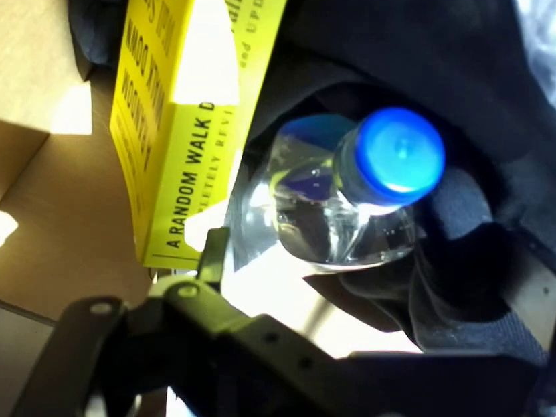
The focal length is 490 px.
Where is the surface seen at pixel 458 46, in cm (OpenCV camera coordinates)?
(5.4, -4.9, 14.8)

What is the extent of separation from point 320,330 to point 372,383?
0.244 m

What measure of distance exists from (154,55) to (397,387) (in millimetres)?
174

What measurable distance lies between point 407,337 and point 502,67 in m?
0.219

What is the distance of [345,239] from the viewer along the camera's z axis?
18.3cm

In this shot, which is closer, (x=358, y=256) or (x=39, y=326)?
(x=358, y=256)

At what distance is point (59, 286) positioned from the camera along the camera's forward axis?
0.299 meters

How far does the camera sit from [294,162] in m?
0.185

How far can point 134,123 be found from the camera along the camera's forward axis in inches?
9.46

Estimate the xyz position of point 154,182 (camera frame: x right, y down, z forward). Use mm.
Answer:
(-48, -10, 190)

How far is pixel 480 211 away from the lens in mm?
160

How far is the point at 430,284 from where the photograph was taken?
181mm

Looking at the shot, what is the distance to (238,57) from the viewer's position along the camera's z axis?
6.51 inches

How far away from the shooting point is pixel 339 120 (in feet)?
0.584

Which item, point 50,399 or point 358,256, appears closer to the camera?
point 50,399

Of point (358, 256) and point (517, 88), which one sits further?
point (358, 256)
